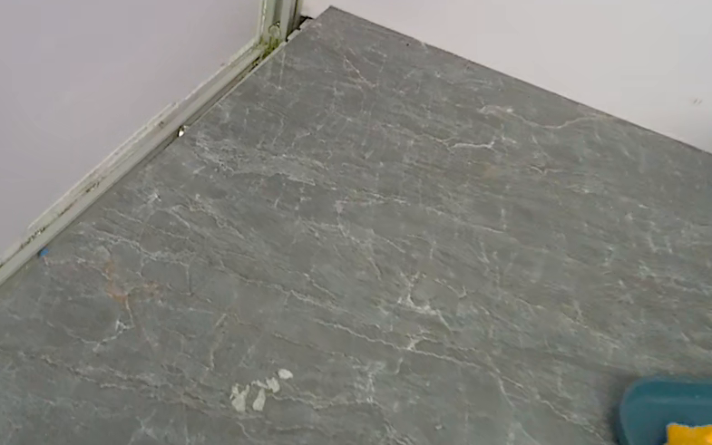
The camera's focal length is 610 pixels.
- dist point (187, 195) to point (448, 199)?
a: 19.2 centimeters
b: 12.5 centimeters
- a
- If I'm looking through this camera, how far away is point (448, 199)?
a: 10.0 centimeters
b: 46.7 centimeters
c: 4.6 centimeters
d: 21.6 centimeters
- b
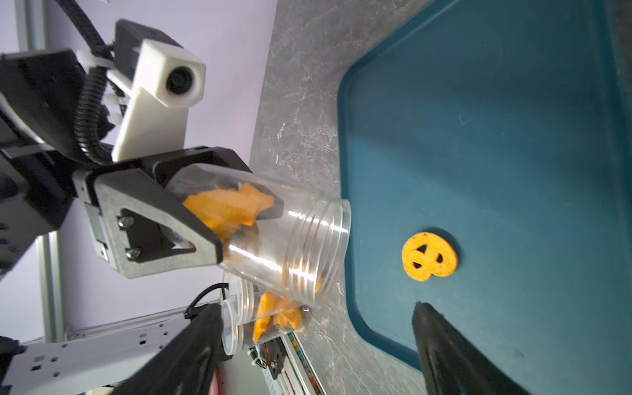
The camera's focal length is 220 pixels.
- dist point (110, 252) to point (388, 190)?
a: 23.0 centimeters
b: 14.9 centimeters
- a
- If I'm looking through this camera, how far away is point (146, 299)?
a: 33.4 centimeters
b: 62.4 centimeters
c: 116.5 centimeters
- b
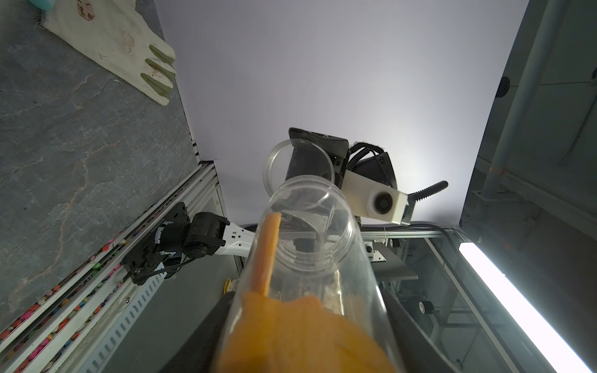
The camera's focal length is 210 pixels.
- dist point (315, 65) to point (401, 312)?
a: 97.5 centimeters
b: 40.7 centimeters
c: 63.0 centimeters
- c
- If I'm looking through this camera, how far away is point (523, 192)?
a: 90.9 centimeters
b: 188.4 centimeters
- b
